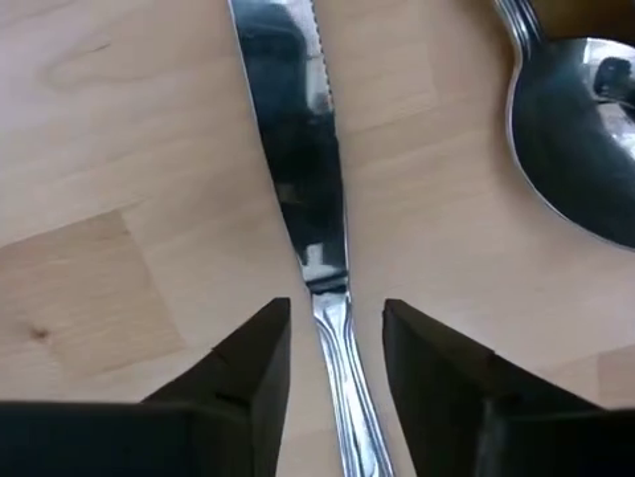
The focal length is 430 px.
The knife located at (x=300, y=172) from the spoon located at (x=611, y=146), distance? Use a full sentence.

The real-world distance between the knife located at (x=300, y=172) and the spoon located at (x=611, y=146) is approximately 7.4 centimetres.

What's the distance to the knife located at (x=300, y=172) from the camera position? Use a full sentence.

In camera coordinates, the knife located at (x=300, y=172) has a depth of 10.9 centimetres.

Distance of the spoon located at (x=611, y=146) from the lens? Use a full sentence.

The camera is separated from the spoon located at (x=611, y=146) by 10.7 centimetres.

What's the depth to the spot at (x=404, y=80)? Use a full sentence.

Along the camera's viewing axis, the spot at (x=404, y=80) is 10.6 centimetres out.

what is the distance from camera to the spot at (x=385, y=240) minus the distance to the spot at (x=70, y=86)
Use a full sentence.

The extra depth of the spot at (x=385, y=240) over the spot at (x=70, y=86) is 2.4 centimetres.

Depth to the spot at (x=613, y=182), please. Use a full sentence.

The image puts the spot at (x=613, y=182) at a depth of 10.9 centimetres.

